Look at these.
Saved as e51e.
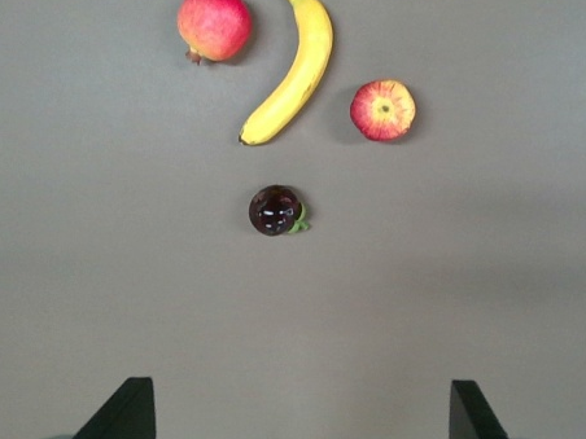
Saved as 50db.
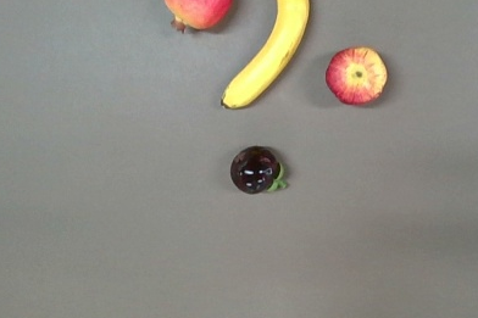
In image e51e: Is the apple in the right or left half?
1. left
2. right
2
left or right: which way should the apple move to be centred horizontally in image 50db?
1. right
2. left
2
